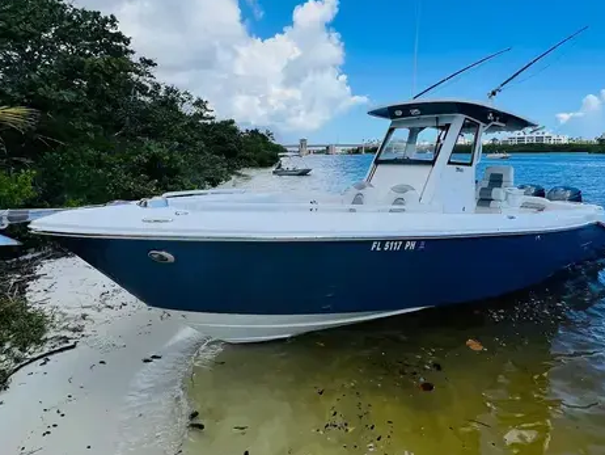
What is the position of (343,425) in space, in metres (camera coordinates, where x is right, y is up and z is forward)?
(0.34, -1.65, 3.68)

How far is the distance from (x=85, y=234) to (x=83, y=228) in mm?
64

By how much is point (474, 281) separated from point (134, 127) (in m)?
16.2

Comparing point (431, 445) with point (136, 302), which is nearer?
point (431, 445)

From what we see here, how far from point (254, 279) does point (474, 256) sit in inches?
104

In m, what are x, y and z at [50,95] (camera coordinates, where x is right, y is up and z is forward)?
(-6.06, 3.18, 9.64)

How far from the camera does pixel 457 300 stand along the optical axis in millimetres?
5265

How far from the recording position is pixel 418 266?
459 cm

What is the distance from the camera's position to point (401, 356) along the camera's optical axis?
4914 millimetres

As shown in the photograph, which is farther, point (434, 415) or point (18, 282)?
point (18, 282)

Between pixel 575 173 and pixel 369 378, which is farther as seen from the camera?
pixel 575 173

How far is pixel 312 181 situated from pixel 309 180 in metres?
1.43

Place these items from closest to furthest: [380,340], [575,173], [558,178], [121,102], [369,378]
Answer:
[369,378] < [380,340] < [121,102] < [558,178] < [575,173]

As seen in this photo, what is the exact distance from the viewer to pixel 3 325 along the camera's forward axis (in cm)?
433

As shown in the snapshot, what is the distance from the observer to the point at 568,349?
5428mm

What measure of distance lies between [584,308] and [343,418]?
16.3ft

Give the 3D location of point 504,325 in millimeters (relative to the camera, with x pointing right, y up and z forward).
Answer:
(2708, -1304, 5904)

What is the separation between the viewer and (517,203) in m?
7.08

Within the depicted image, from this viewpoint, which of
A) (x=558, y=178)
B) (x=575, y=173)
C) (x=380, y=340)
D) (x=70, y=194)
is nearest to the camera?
(x=380, y=340)

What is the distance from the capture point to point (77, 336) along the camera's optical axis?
4666 millimetres

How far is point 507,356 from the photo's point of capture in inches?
202

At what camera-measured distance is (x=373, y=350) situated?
498 centimetres

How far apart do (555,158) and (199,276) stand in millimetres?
89745
